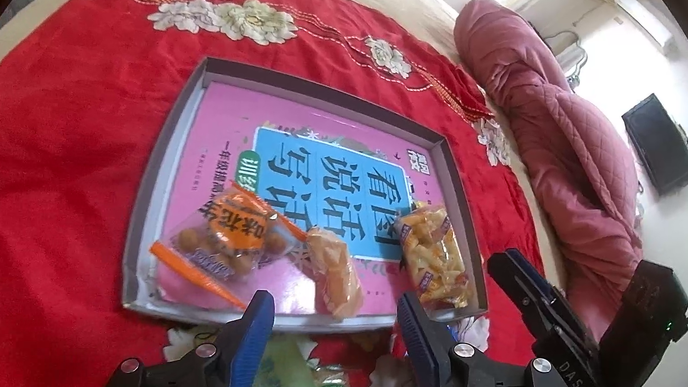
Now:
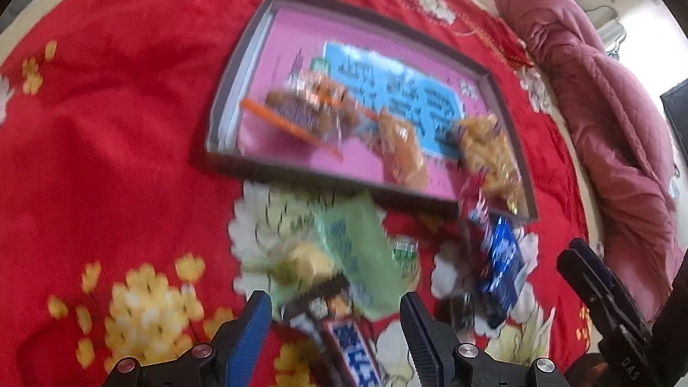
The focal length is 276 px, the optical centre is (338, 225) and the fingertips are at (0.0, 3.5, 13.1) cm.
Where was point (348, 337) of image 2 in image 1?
out of view
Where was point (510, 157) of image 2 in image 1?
[458, 253]
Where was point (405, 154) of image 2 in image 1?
[336, 280]
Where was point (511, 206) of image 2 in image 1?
[459, 304]
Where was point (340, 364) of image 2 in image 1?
out of view
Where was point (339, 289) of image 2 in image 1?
out of view
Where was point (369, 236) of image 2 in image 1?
[297, 373]
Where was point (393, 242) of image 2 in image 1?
[321, 379]
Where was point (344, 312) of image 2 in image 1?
out of view
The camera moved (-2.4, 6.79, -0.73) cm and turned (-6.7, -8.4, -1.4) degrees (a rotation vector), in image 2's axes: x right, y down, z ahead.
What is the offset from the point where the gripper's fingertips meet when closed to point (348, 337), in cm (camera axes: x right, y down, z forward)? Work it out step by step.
Match in image 1: out of view, so can't triangulate
Estimated depth ≈ 14.0 cm
Right of the camera ≈ 0.5 cm
Down from the camera ≈ 6.0 cm
Offset = (right, down, depth) - fingertips = (0.5, 6.0, 14.0) - (0.0, 3.5, 13.1) = (0.5, 2.5, 0.9) cm
Between the fingers? no
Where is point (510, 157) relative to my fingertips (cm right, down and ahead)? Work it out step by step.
Match in image 1: (458, 253)
Lens distortion: too large to triangulate
Estimated depth ≈ 20.8 cm
Right of the camera ≈ 15.5 cm
Down from the camera ≈ -6.1 cm
Offset = (right, down, depth) - fingertips = (15.5, -6.1, 20.8) - (0.0, 3.5, 13.1) = (15.5, -9.6, 7.7) cm
Between the fingers? no
